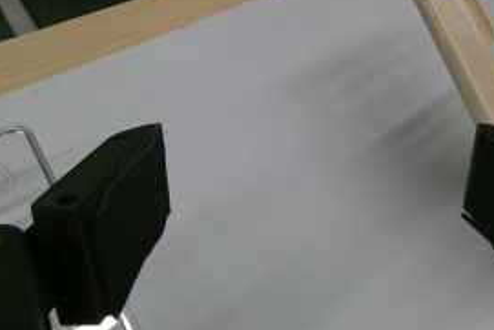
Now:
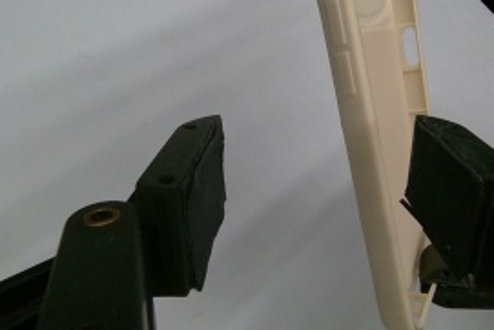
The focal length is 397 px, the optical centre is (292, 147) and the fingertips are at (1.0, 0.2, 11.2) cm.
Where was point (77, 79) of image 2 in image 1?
[229, 132]
